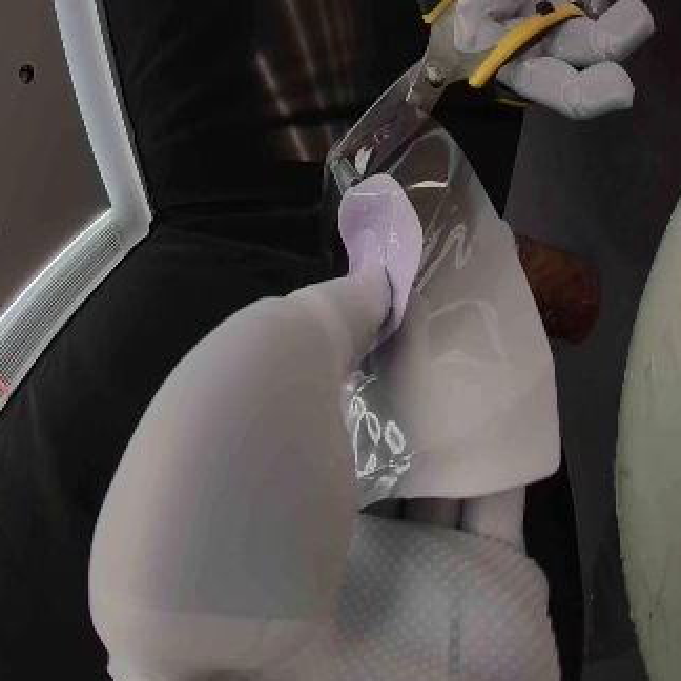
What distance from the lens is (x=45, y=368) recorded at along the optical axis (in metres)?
0.716

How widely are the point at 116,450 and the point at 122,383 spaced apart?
7.75 inches

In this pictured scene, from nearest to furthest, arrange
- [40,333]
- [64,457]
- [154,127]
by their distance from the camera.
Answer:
[64,457], [40,333], [154,127]

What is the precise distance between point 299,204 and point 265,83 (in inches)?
16.35

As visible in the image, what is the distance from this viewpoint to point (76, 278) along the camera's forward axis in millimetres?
885

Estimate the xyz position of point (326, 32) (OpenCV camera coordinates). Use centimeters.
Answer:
(-1.4, -81.9, 74.8)

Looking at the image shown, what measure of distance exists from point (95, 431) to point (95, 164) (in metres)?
0.970

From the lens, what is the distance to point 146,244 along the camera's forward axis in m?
1.158

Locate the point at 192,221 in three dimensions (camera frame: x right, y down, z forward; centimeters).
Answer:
(-69.2, -46.3, 119.6)

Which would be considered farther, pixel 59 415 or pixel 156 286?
pixel 156 286

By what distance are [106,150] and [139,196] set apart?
0.266 meters

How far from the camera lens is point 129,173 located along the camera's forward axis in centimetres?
104.1

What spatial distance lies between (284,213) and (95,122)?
3.074ft

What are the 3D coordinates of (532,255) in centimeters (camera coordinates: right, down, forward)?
(19.4, -6.8, 25.1)

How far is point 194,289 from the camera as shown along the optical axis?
925 millimetres

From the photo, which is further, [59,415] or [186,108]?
[186,108]

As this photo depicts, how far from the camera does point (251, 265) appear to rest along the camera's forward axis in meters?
0.973

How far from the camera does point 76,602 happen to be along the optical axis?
0.334 m

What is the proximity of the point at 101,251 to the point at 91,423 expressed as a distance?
2.482ft

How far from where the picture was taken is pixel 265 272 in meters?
0.948

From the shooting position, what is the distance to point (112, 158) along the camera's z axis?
0.937 m

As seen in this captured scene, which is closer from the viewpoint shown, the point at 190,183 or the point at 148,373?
the point at 148,373

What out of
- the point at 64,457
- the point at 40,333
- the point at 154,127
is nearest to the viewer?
the point at 64,457
